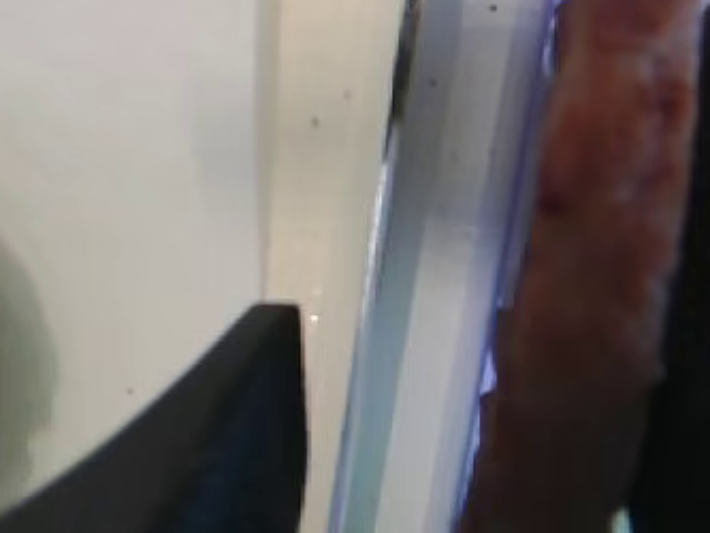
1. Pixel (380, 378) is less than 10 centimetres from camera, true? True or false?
False.
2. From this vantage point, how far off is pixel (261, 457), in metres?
0.102 metres.
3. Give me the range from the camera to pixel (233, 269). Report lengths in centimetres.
20.1 centimetres.
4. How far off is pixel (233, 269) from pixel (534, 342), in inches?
4.2 inches.
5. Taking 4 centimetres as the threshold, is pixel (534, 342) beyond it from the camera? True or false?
True.
